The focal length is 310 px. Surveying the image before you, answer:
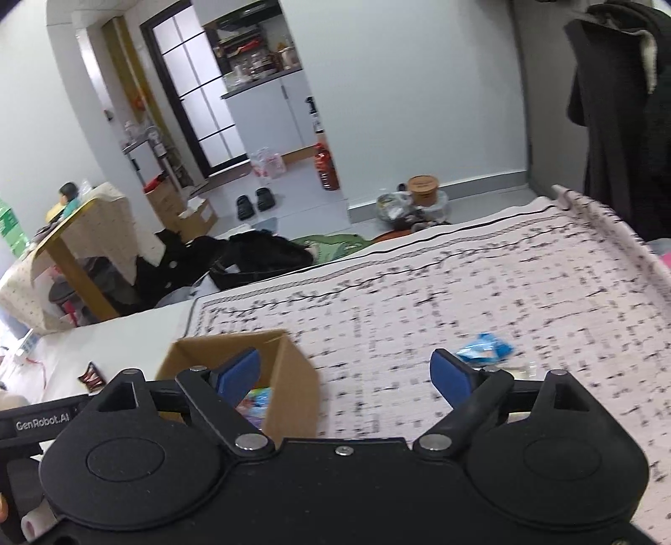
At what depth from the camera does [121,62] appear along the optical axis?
6.420 feet

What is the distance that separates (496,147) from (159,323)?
4.843ft

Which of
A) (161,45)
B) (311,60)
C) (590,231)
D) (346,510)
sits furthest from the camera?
(161,45)

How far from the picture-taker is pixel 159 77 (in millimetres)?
2262

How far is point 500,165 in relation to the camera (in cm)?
132.1

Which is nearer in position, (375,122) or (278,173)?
(375,122)

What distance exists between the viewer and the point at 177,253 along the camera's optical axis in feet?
4.528

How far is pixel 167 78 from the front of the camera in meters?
2.302

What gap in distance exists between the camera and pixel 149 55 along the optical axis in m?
2.080

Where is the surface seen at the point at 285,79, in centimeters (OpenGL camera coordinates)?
(-45.5, 152.7, -205.5)

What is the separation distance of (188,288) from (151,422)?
1.390 m

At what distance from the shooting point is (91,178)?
3.929ft

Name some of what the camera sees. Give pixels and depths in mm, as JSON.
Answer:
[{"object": "blue packet", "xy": [485, 350], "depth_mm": 279}]

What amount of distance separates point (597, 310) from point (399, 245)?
1.019 feet

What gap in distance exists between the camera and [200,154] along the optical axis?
289.1 centimetres

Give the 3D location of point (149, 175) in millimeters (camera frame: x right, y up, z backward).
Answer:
(-1769, 907, -2333)

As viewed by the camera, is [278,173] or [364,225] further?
[278,173]

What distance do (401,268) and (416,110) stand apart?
104.0 cm
